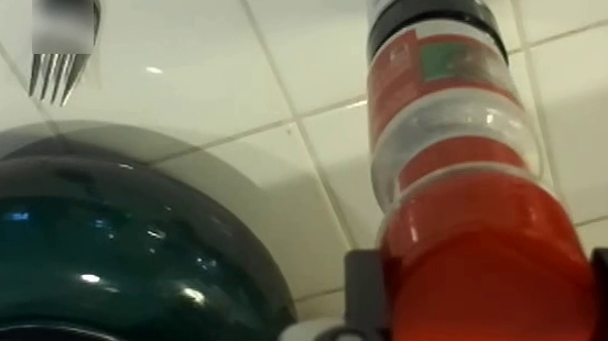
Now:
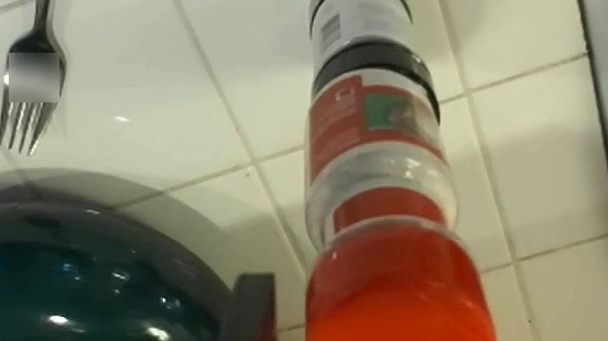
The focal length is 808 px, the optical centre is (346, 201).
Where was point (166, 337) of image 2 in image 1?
[203, 298]
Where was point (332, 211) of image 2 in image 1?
[403, 162]
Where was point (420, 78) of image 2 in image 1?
[486, 26]
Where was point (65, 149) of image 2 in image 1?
[98, 100]
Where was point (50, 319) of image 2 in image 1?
[82, 278]
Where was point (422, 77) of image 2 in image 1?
[489, 25]
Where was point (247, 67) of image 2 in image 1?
[291, 16]
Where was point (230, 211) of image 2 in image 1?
[270, 169]
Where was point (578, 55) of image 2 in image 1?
out of view
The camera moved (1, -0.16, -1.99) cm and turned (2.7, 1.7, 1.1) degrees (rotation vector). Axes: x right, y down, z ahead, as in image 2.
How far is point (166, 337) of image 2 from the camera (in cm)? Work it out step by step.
Same point in image 1: (203, 298)
Lens distortion: small
Corrected for the turn = (203, 298) rotated by (-2.7, -1.7, -1.1) degrees = (179, 341)
Shift in x = 179 - 166 = 13 px
Pixels from centre = 179 - 346 = -167 px
Depth = (focal length · move right - pixels from centre · move ahead) / shift = (808 · 1 - (-167) · (-1.99)) / 13 = (808 - 332.33) / 13 = 475.67 / 13 = 36.6 cm
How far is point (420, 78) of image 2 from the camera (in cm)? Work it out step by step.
Same point in image 1: (486, 26)
Lens distortion: small
Corrected for the turn = (486, 26) rotated by (-2.7, -1.7, -1.1) degrees = (457, 64)
Shift in x = 457 - 420 = 37 px
Pixels from centre = 457 - 346 = 111 px
Depth = (focal length · move right - pixels from centre · move ahead) / shift = (808 · 1 - 111 · (-1.99)) / 37 = (808 - (-220.89)) / 37 = 1028.89 / 37 = 27.8 cm
